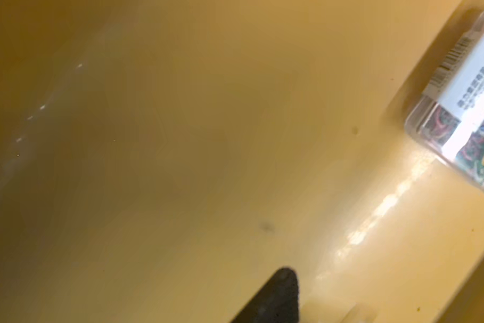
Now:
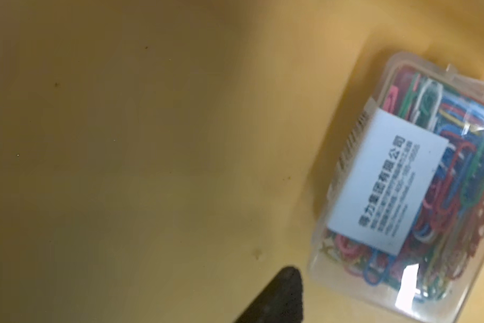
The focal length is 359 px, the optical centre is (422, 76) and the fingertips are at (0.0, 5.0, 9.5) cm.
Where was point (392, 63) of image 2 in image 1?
out of view
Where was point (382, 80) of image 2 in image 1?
[480, 20]
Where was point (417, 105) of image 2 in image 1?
out of view
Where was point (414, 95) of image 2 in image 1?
out of view
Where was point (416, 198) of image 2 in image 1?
out of view
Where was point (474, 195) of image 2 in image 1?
out of view
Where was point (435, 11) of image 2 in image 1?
out of view
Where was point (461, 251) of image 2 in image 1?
out of view
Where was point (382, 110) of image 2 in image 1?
out of view
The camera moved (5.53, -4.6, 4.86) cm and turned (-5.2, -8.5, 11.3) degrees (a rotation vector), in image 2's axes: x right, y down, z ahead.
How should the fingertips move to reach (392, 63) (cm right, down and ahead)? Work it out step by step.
Match in image 1: out of view, so can't triangulate
Depth by eye ~ 10.8 cm
Right of the camera = (x - centre x) * depth / focal length = (392 - 422) * 10.8 / 359 = -0.9 cm
Down from the camera = (y - centre y) * depth / focal length = (63 - 76) * 10.8 / 359 = -0.4 cm
From the fingertips = (right, down, depth) - fingertips = (-0.9, -0.4, 10.8) - (0.0, 5.0, 9.5) = (-0.9, -5.4, 1.3) cm
Would the fingertips close on that exact spot? no
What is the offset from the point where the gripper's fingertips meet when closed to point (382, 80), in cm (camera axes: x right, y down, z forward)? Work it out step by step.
Match in image 1: (480, 20)
Lens distortion: small
Without the rotation = (480, 20) rotated by (5.2, 8.5, -11.3) degrees = (522, -33)
Shift in x = 522 - 382 = 140 px
Pixels from centre = 522 - 422 = 100 px
Depth = (focal length * move right - pixels from centre * move ahead) / shift = (359 * 5.53 - 100 * 4.86) / 140 = (1985.27 - 486) / 140 = 1499.27 / 140 = 10.7 cm
Right of the camera = (x - centre x) * depth / focal length = (382 - 422) * 10.7 / 359 = -1.2 cm
Down from the camera = (y - centre y) * depth / focal length = (80 - 76) * 10.7 / 359 = 0.1 cm
From the fingertips = (right, down, depth) - fingertips = (-1.2, 0.1, 10.7) - (0.0, 5.0, 9.5) = (-1.2, -4.9, 1.2) cm
Would the fingertips close on that exact spot? no
